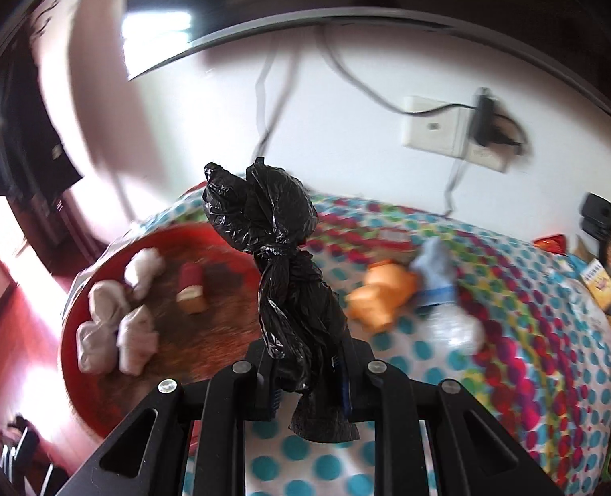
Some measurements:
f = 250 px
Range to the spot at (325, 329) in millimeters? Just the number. 96
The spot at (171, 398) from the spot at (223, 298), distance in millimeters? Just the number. 244
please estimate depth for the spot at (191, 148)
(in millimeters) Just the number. 530
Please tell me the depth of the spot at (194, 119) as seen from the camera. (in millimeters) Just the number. 470
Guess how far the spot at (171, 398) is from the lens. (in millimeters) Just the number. 57
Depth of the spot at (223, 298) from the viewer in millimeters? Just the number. 293
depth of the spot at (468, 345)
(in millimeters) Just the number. 195
